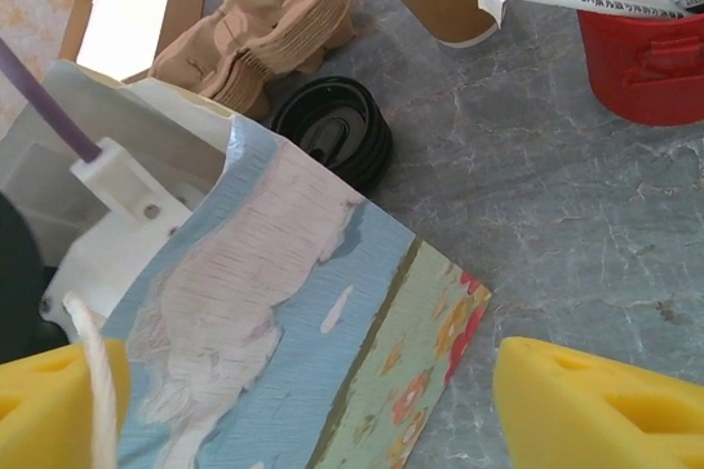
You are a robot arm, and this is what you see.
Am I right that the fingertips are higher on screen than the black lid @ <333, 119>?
no
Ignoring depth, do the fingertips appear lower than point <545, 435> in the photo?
no
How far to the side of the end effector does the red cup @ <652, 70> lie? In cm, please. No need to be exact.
right by 18 cm
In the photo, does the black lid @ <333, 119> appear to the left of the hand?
no
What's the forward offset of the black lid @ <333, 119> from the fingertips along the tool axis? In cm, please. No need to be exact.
32 cm
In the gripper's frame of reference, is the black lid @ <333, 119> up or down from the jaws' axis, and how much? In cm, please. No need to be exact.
down by 7 cm
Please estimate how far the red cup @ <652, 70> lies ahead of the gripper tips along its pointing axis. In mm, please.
184 mm
